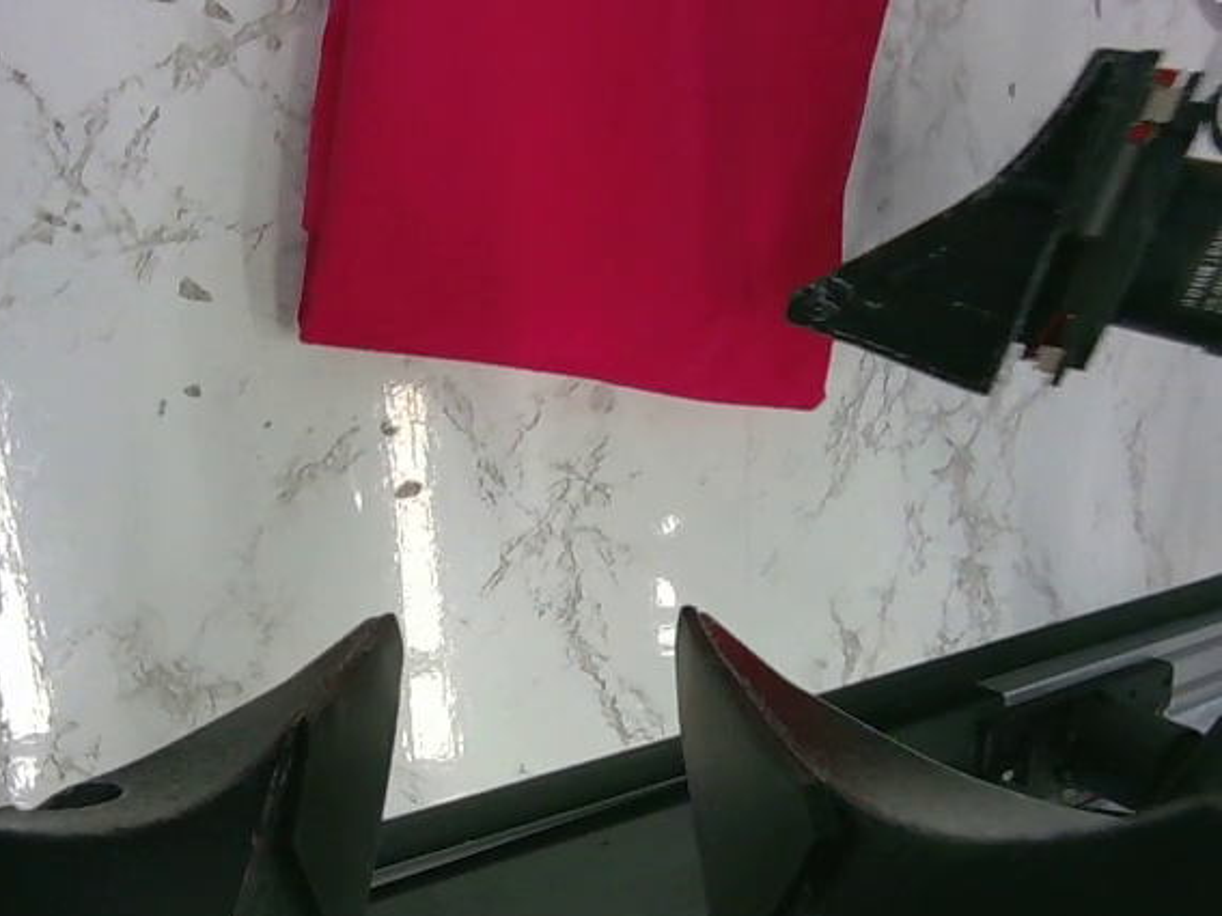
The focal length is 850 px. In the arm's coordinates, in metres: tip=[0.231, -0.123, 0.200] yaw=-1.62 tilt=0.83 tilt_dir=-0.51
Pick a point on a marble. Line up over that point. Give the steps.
Marble: at (123, 501)
Where the gripper would land: (321, 499)
Gap right in the image ≈ -0.067 m
Gap up in the image ≈ 0.005 m
Image right, in the arm's axes = (cos(yaw), sin(yaw)) = (cos(-1.62), sin(-1.62)) = (-0.049, -0.999)
Image up, in the arm's axes = (-sin(yaw), cos(yaw)) = (0.999, -0.049)
Move = gap right × image right + gap up × image up = -0.067 × (-0.049, -0.999) + 0.005 × (0.999, -0.049) = (0.008, 0.067) m
Target = tip + move = (0.231, -0.123) + (0.008, 0.067) = (0.239, -0.056) m
Distance to move = √(0.008² + 0.067²) = 0.067 m
Lined up already (within 0.02 m)? 0.067 ≥ 0.02, so no
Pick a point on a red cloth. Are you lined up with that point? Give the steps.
Red cloth: at (587, 188)
Where the gripper would land: (321, 499)
Gap right in the image ≈ 0.104 m
Gap up in the image ≈ 0.118 m
Image right, in the arm's axes = (cos(yaw), sin(yaw)) = (cos(-1.62), sin(-1.62)) = (-0.049, -0.999)
Image up, in the arm's axes = (-sin(yaw), cos(yaw)) = (0.999, -0.049)
Move = gap right × image right + gap up × image up = 0.104 × (-0.049, -0.999) + 0.118 × (0.999, -0.049) = (0.113, -0.110) m
Target = tip + move = (0.231, -0.123) + (0.113, -0.110) = (0.344, -0.233) m
Distance to move = √(0.113² + (-0.110)²) = 0.158 m
Lined up (within 0.02 m)? 0.158 ≥ 0.02, so no
